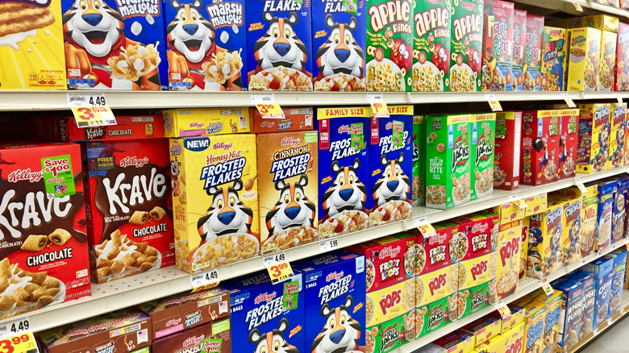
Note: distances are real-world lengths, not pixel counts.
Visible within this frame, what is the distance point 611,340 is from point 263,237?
3.21m

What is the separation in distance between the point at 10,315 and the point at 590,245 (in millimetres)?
3344

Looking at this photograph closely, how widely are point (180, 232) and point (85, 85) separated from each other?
0.48 meters

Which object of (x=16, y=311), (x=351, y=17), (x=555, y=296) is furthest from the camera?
(x=555, y=296)

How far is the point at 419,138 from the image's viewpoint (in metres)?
2.18

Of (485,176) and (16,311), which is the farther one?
(485,176)

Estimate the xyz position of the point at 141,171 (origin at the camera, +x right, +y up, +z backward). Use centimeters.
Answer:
(-50, 2, -133)

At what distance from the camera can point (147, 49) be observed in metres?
1.22

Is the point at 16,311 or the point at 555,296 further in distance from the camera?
the point at 555,296

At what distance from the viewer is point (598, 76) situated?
118 inches

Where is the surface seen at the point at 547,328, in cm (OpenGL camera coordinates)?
(145, -94, -287)

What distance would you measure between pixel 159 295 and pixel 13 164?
491mm

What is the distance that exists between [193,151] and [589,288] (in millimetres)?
3020

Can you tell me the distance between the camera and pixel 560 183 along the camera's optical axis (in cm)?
280

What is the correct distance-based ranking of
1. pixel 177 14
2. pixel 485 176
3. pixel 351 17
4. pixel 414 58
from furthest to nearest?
pixel 485 176
pixel 414 58
pixel 351 17
pixel 177 14

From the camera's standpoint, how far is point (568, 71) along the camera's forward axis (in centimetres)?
286

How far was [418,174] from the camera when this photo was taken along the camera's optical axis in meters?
2.21

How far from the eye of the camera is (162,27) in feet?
4.08

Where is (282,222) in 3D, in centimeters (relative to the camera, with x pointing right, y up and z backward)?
(-11, -16, -155)

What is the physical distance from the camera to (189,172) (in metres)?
1.30

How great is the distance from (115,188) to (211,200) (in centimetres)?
26

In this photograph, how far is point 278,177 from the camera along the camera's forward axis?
4.99ft

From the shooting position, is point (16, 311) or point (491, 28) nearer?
point (16, 311)
